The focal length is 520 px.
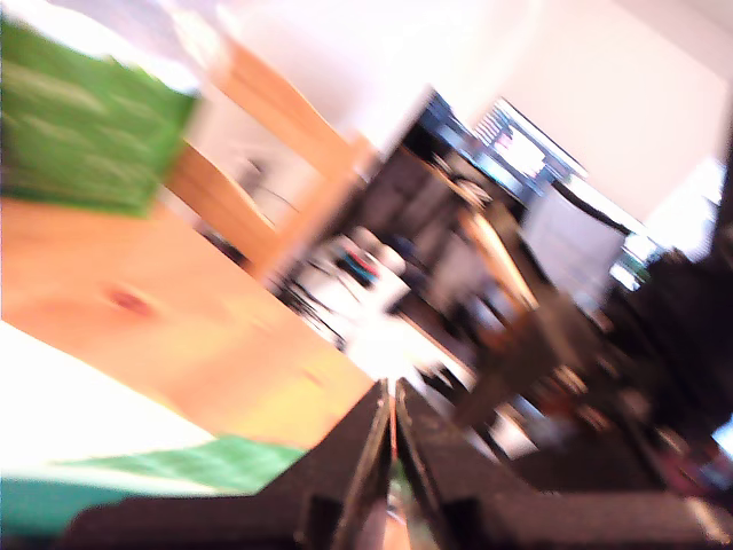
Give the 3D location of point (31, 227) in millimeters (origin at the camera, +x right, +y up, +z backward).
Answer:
(-242, 38, -367)

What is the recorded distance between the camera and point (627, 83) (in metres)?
2.90

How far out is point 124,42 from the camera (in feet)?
1.25

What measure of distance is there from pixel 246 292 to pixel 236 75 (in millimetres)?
242

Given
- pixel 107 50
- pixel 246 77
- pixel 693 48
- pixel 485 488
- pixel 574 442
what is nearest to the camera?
pixel 485 488

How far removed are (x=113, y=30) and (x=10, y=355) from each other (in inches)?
9.67

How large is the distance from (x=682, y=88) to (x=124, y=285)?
3290mm

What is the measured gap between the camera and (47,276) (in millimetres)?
338

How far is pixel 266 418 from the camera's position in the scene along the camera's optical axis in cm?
36.0

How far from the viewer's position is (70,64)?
1.196 feet

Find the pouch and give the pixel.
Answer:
(171, 470)

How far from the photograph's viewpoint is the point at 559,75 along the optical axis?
9.522 feet

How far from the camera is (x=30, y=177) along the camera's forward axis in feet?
1.29

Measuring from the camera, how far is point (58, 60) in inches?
14.07

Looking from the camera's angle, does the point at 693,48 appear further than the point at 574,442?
Yes

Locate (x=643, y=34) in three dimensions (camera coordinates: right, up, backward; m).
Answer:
(1.470, 1.348, -2.846)

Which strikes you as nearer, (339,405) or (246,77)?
(339,405)

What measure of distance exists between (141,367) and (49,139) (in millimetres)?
194
